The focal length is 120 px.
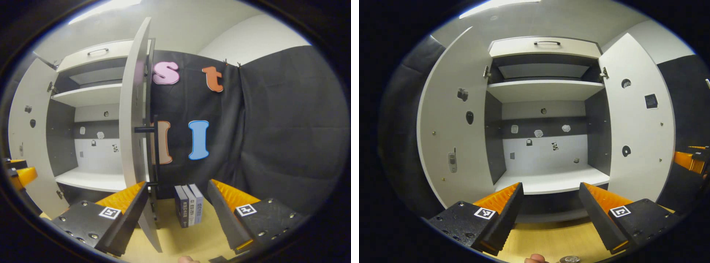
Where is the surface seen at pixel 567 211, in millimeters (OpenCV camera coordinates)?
(131, 414, 400)

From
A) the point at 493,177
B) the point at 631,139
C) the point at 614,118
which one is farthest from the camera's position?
the point at 493,177

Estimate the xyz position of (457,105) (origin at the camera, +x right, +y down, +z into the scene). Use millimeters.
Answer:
(-184, -68, 226)

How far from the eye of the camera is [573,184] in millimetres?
395

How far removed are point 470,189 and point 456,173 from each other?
0.232ft

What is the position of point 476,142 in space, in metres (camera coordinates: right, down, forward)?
(-0.178, 0.036, 0.325)

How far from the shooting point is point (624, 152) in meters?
0.291

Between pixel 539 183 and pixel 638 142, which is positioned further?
pixel 539 183

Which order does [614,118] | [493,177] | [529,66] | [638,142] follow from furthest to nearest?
[529,66] > [493,177] > [614,118] > [638,142]

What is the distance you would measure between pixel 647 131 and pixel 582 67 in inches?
18.90

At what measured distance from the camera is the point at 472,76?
0.904ft

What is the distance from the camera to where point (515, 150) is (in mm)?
651

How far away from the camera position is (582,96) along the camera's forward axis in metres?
0.552

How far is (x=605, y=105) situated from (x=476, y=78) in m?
0.495

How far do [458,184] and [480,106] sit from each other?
0.283 m

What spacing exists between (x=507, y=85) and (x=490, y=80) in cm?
9.1

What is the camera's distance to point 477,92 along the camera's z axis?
12.85 inches

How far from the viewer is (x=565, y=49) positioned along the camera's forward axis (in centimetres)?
36.6

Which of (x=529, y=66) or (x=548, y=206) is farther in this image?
(x=529, y=66)

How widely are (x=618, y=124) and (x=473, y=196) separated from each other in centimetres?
51.6

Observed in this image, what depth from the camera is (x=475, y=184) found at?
0.869 ft

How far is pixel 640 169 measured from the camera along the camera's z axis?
0.676 feet
